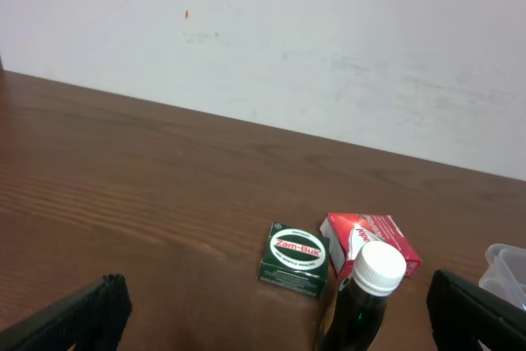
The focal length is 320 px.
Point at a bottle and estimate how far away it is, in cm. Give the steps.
Pixel: (350, 325)
Edge pixels: (338, 290), (383, 313)
Size in the image = √((383 − 338)² + (313 − 290)²) = 51 px
True size ≈ 3.1 cm
Distance from the camera = focal length × true size / size in the image = 320 × 3.1 / 51 = 19.5 cm
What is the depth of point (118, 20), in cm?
53.3
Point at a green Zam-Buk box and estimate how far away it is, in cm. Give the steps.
Pixel: (293, 262)
Edge pixels: (265, 250), (326, 269)
Size in the image = √((326 − 265)² + (269 − 250)²) = 64 px
True size ≈ 6.0 cm
Distance from the camera = focal length × true size / size in the image = 320 × 6.0 / 64 = 30.0 cm
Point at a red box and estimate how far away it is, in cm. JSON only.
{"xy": [352, 229], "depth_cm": 33.4}
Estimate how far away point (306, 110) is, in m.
0.58
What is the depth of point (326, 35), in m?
0.51
